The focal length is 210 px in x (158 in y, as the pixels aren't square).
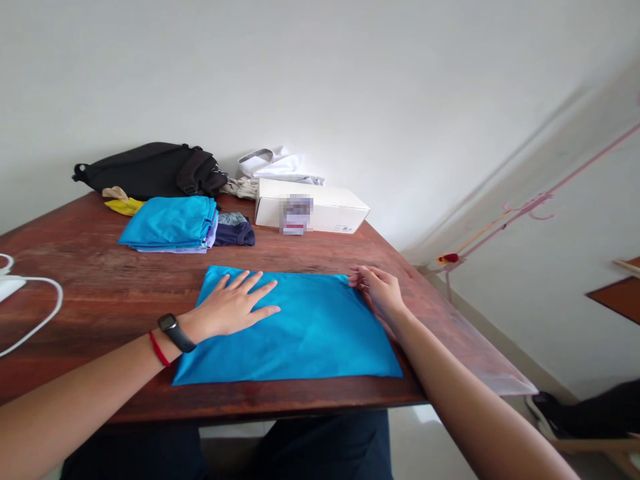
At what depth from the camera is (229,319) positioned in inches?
11.21

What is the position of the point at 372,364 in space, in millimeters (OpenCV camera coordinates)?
(74, 245, 336)

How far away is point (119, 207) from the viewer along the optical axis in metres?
0.48

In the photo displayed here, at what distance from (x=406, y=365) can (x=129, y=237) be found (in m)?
0.59

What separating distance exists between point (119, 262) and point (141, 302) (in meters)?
0.15

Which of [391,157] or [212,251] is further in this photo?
[391,157]

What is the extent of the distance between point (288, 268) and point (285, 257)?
50mm

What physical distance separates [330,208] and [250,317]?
46.5 centimetres

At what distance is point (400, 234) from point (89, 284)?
1631 millimetres

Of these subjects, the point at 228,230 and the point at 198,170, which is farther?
the point at 198,170

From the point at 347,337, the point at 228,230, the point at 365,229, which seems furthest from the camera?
the point at 365,229

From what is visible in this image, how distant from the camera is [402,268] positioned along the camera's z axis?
63.3 cm

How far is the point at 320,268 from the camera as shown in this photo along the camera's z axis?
1.717ft

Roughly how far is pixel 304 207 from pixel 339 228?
0.539 feet

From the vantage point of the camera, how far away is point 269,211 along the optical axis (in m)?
0.58

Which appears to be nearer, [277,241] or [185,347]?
[185,347]

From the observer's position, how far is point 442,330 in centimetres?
48.1

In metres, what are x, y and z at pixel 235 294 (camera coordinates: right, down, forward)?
(-0.143, 0.122, 0.330)

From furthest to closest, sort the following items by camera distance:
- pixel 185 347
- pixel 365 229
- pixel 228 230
pixel 365 229
pixel 228 230
pixel 185 347

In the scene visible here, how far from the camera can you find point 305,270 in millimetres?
497

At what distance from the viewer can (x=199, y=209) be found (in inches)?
19.27

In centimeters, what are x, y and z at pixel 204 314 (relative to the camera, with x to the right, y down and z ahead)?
(-16.6, 14.2, 27.0)

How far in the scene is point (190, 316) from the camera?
10.22 inches
